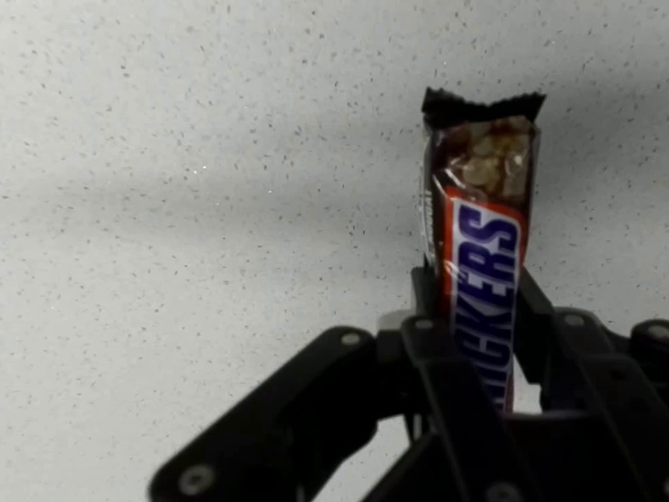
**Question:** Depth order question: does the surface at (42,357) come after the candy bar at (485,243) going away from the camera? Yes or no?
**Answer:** Yes.

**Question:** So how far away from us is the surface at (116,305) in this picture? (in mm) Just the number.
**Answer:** 373

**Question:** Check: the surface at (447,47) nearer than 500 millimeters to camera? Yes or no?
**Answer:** Yes.

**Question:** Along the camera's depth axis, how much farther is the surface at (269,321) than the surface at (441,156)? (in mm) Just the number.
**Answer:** 237

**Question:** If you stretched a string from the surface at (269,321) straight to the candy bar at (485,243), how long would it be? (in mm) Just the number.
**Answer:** 256

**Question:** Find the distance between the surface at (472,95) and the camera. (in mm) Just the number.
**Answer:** 283

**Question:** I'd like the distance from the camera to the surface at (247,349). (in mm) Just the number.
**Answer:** 382

